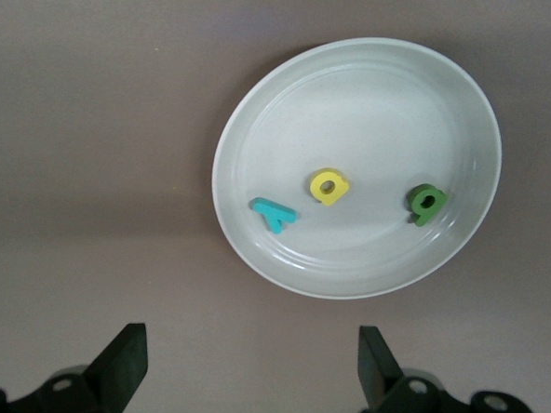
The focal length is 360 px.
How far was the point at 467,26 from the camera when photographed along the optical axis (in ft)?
0.73

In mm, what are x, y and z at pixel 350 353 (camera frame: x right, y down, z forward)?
(76, 150, 365)

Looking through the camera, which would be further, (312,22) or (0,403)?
(312,22)

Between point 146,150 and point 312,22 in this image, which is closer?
point 312,22

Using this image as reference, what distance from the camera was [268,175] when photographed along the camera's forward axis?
0.27 m

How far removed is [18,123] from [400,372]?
0.929 ft

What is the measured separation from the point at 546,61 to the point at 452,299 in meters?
0.21

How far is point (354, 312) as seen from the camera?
0.34 meters

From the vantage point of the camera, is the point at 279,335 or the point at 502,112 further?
the point at 279,335

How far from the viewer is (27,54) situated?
230mm

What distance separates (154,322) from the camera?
1.129 feet

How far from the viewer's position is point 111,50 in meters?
0.23

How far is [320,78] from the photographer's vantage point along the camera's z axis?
0.753ft

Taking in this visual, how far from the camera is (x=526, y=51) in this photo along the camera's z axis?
230 mm

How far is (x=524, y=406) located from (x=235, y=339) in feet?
0.95

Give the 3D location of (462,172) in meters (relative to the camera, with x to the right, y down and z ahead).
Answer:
(0.136, -0.025, 0.258)

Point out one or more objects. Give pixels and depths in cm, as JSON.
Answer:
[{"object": "green looped letter", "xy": [426, 203], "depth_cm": 27.6}, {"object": "beige plate", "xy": [259, 126], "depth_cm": 24.3}, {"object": "yellow looped letter", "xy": [329, 185], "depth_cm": 27.1}]

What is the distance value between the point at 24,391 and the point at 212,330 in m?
0.23
